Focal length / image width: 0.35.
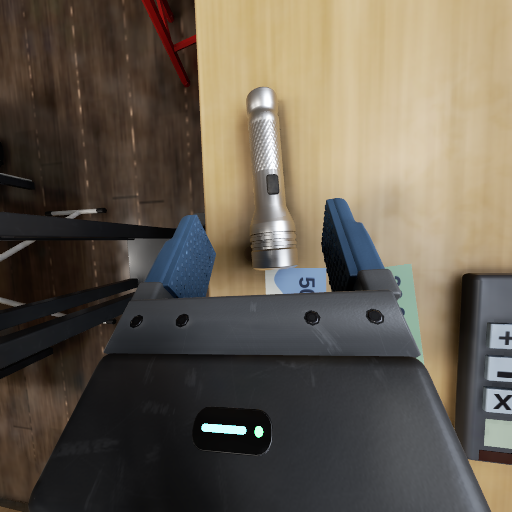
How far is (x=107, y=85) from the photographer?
40.65 inches

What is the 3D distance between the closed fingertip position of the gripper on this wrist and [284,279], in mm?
97

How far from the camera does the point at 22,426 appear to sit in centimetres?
132.5

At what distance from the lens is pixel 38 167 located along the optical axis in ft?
3.743

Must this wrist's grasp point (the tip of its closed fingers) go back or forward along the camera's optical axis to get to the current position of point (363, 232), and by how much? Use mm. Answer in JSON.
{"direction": "back", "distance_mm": 42}

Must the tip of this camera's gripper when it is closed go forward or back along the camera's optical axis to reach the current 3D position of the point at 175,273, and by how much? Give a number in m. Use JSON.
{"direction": "back", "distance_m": 0.035}

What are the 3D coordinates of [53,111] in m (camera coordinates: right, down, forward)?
(-1.121, -0.800, 1.096)

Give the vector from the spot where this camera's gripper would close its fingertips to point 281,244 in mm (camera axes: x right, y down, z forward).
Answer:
(17, 7, 40)

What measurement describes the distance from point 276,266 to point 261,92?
0.154 metres

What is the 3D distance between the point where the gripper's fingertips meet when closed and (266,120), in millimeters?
113

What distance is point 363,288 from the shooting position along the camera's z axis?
0.233 ft

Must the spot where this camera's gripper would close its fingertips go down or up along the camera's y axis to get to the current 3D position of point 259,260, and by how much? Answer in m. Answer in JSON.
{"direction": "down", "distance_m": 0.021}

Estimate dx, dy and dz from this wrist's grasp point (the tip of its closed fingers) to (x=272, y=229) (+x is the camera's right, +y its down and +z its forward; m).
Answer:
(0.010, -0.006, 0.039)

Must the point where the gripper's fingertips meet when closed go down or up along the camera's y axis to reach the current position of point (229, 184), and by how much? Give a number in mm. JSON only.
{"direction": "up", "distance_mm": 61}

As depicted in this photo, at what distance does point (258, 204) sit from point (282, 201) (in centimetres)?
2.2

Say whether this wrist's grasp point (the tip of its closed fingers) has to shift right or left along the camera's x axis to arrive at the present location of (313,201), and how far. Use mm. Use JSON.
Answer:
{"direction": "right", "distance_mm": 55}

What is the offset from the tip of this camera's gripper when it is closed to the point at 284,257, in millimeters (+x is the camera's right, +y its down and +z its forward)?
(20, 18, 40)

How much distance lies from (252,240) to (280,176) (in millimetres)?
63

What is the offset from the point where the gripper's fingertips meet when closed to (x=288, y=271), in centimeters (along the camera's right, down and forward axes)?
(3.1, 3.3, 8.2)

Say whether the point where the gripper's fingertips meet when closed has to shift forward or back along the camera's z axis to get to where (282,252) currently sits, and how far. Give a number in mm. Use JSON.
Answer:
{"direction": "forward", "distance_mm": 40}
